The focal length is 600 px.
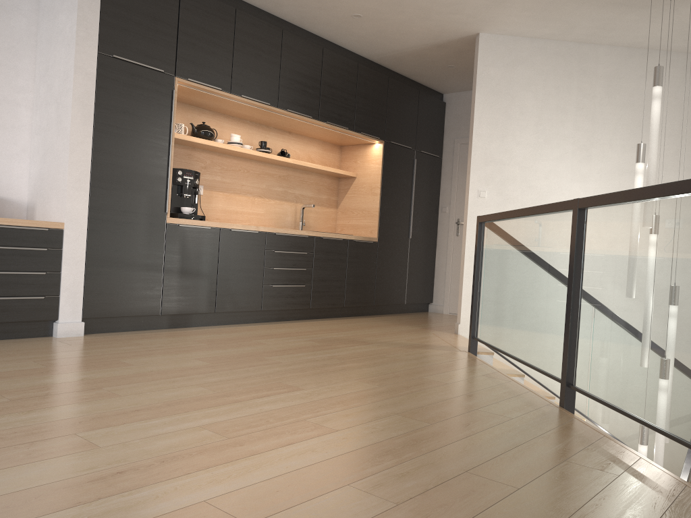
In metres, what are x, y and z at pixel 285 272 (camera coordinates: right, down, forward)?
(-0.55, 0.12, 5.43)

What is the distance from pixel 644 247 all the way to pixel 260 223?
417cm

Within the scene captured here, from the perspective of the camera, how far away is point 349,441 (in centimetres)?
214

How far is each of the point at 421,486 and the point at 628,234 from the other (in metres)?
1.37

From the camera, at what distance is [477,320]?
432cm

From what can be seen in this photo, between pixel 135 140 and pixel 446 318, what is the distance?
3966 mm

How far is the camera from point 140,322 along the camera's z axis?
441 centimetres

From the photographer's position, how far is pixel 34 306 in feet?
12.4

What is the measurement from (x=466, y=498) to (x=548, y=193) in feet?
13.7

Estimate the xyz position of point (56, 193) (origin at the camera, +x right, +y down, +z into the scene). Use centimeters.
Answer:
(-192, -44, 398)

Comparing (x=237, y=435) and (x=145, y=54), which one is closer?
(x=237, y=435)

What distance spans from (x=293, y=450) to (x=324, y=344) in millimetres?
2312

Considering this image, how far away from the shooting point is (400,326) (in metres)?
5.73

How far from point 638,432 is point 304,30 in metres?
4.40

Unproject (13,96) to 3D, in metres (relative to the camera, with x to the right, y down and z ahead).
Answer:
(-2.31, -1.13, 4.16)

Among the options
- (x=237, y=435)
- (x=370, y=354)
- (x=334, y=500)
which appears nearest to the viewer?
(x=334, y=500)

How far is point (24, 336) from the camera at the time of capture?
3783mm

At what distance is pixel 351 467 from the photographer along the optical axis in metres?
1.89

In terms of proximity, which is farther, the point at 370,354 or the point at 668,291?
the point at 370,354

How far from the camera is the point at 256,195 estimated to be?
5.89m

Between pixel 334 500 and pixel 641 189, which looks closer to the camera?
pixel 334 500

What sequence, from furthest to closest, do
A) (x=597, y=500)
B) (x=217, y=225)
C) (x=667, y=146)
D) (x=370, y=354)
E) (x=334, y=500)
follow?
(x=667, y=146)
(x=217, y=225)
(x=370, y=354)
(x=597, y=500)
(x=334, y=500)

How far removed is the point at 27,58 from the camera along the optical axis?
4.22 meters
